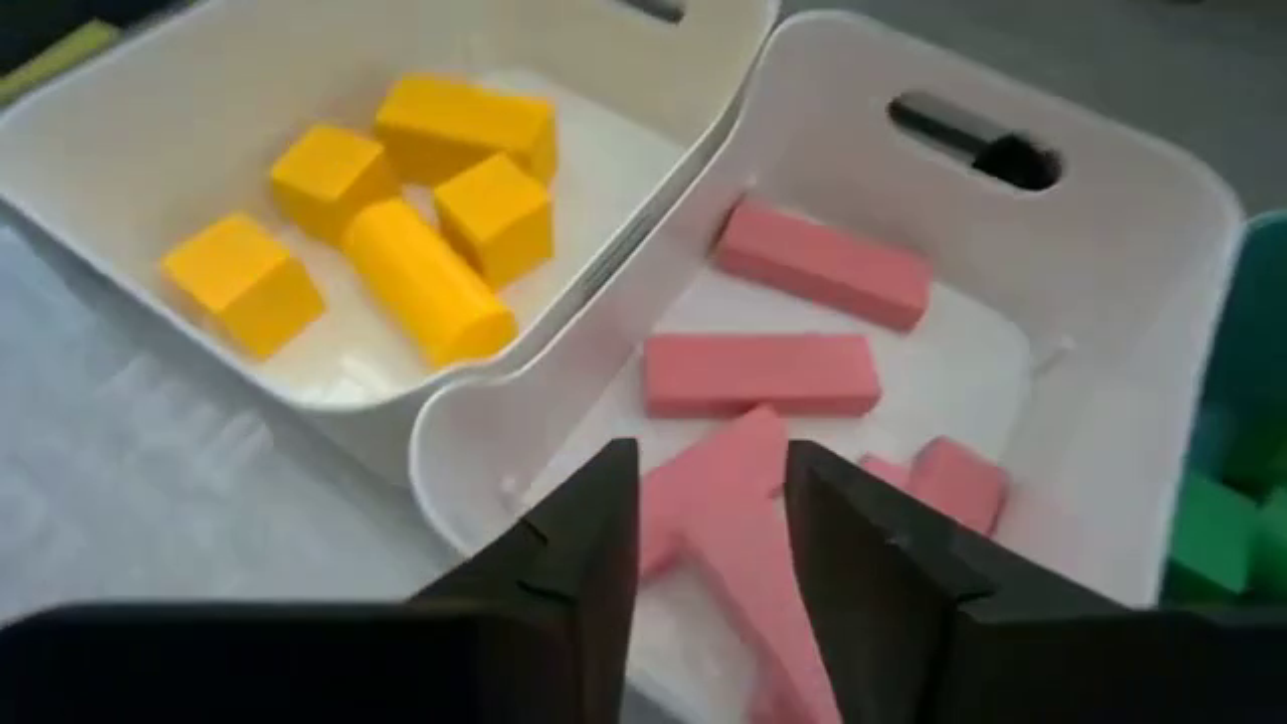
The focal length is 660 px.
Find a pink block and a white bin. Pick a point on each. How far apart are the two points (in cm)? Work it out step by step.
Pink block: pixel (855, 274), depth ≈ 23.7 cm
White bin: pixel (1042, 369), depth ≈ 23.2 cm
Gap in the image plane ≈ 7.4 cm
Depth gap = 23.7 - 23.2 = 0.5 cm
Total distance = √(gap in the image plane² + depth gap²) = √(7.4² + 0.5²) = 7.4 cm
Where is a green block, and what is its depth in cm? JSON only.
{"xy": [1213, 529], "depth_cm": 17.9}
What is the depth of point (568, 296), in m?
0.181
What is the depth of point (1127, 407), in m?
0.164
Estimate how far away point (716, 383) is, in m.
0.211
